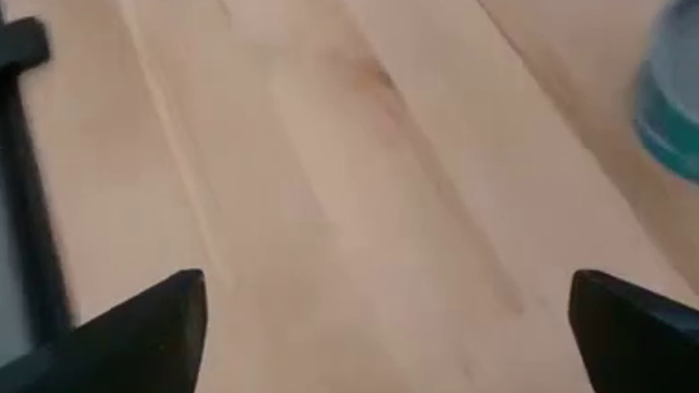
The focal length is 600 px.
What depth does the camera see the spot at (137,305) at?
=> Close to 8.8 cm.
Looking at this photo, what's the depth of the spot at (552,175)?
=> Approximately 20.9 cm.
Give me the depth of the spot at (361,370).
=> It's roughly 19.8 cm from the lens.
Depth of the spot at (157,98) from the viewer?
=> Around 26.0 cm.
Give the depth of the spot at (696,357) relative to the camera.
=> It's about 7.6 cm away.
